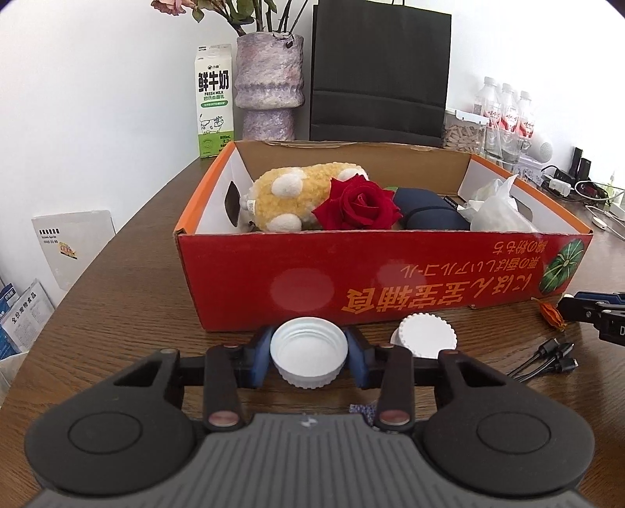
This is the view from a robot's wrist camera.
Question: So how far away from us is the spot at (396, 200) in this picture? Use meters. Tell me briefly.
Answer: The spot at (396, 200) lies at roughly 0.298 m from the camera.

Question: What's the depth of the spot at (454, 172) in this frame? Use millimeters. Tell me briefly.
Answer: The spot at (454, 172) appears at a camera distance of 365 mm.

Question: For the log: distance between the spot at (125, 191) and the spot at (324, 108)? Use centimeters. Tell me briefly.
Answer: Between the spot at (125, 191) and the spot at (324, 108), the distance is 56.7 cm.

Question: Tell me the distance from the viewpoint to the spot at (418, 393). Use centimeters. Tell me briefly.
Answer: The z-distance from the camera to the spot at (418, 393) is 14.0 cm.

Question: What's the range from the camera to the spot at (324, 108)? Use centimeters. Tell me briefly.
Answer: The range from the camera to the spot at (324, 108) is 47.4 cm.

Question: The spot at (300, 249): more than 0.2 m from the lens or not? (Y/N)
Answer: N

